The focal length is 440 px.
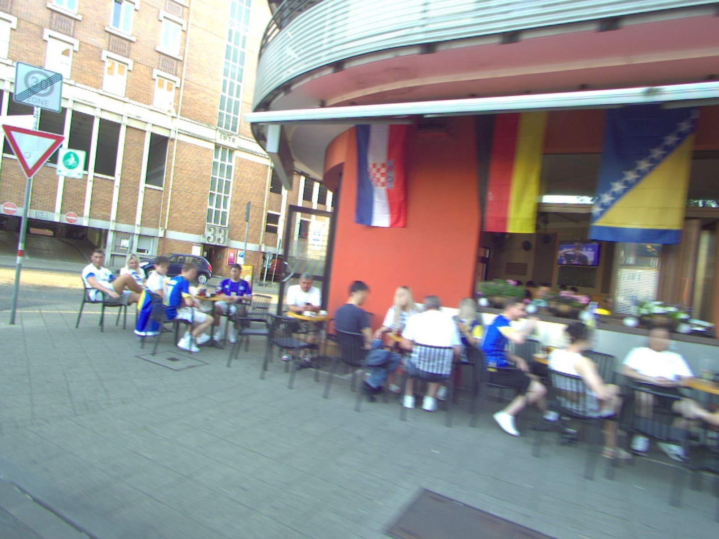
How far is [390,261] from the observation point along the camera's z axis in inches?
264

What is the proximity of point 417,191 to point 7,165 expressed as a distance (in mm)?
24755

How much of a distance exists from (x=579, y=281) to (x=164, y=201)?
922 inches

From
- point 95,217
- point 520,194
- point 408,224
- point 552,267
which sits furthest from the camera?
point 95,217

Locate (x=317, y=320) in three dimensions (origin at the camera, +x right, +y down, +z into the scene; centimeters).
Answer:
(-56, 66, 599)

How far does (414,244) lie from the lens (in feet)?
21.4

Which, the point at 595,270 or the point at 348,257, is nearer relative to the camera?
the point at 348,257

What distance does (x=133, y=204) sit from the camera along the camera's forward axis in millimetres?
26140

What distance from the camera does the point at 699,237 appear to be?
5217mm

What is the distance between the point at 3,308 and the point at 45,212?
1768 centimetres

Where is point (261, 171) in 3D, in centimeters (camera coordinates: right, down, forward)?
(-677, -647, 3085)

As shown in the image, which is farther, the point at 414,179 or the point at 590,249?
the point at 590,249

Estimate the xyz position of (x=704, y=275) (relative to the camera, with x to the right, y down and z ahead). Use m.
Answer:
(4.28, 0.07, 5.49)

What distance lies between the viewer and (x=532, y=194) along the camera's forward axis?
555 centimetres

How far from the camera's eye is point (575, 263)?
44.6 ft

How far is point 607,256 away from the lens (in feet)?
42.2

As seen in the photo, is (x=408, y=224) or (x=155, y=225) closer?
(x=408, y=224)

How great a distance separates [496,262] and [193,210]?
20.0 metres

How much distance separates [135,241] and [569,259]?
23276 mm

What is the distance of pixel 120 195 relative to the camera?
25.7m

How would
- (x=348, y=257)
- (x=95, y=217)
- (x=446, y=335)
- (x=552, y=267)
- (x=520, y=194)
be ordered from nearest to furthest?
(x=446, y=335) → (x=520, y=194) → (x=348, y=257) → (x=552, y=267) → (x=95, y=217)

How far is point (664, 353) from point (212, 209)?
27.9 metres

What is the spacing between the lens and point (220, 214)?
29344 millimetres
